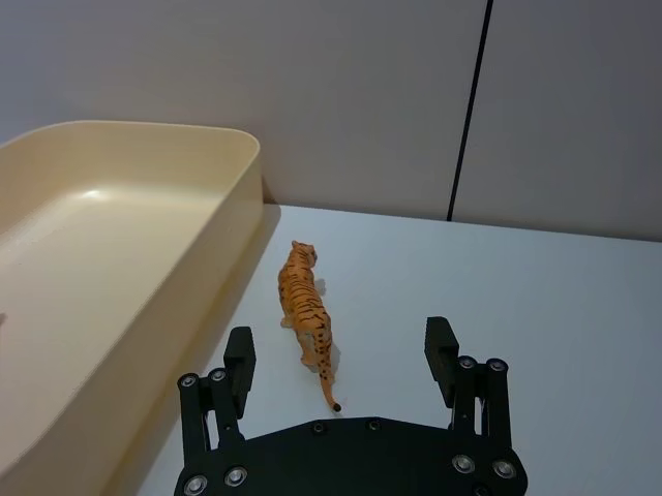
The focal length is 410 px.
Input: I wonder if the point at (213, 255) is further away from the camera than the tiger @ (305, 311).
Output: Yep
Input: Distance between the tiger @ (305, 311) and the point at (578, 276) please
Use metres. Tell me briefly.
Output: A straight line from the tiger @ (305, 311) to the point at (578, 276) would be 0.246 metres long.
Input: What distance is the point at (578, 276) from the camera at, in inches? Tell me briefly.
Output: The camera is separated from the point at (578, 276) by 13.6 inches.
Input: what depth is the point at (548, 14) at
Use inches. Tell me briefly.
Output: The point at (548, 14) appears at a camera distance of 11.1 inches.
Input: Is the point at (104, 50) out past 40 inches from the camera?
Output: Nope
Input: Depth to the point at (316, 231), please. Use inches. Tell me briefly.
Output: The camera is separated from the point at (316, 231) by 15.8 inches.
